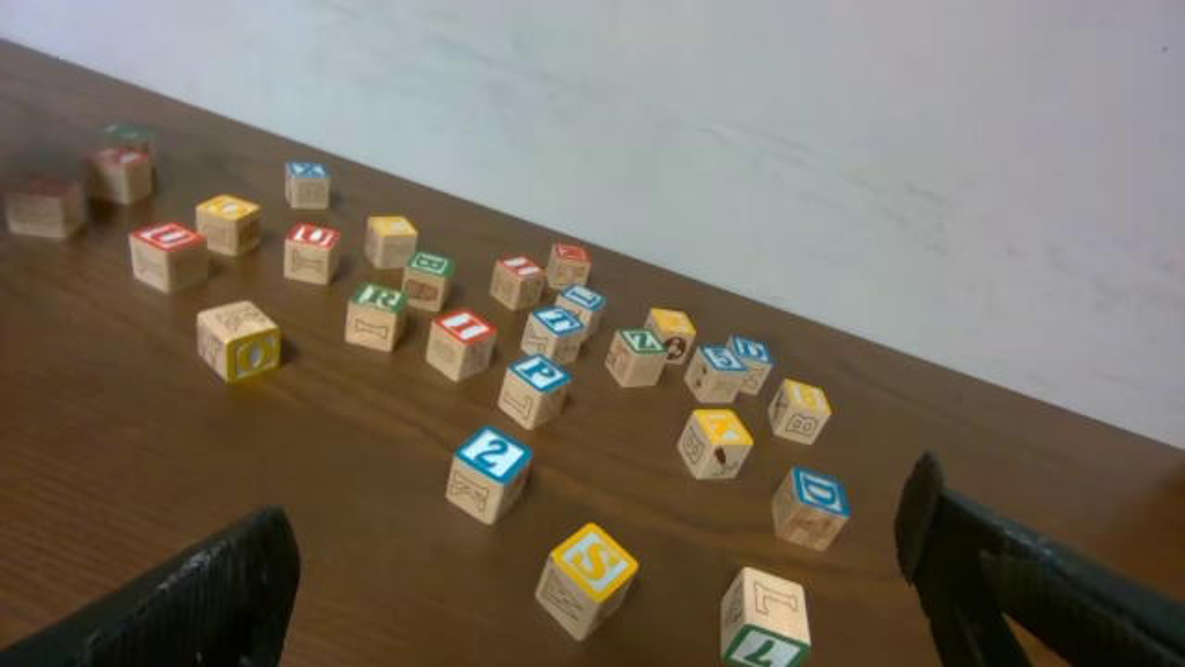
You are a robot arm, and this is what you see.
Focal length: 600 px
Question: In a copy of this image mirrored top-to-bottom, is the butterfly block at (811, 512) to the left or right of the cube at (236, 330)?
Answer: right

Question: Swinging the camera left or right: which one points it more away from the cube at (236, 330)?
Answer: right

Question: Suppose the butterfly block at (811, 512) gets flicked horizontally so it crosses the whole picture before leaving. Does it go right or left?
Answer: left

Question: Which is safer from a crop that removes the top part of the photo, the butterfly block at (811, 512) or the cube at (236, 330)?
Answer: the butterfly block

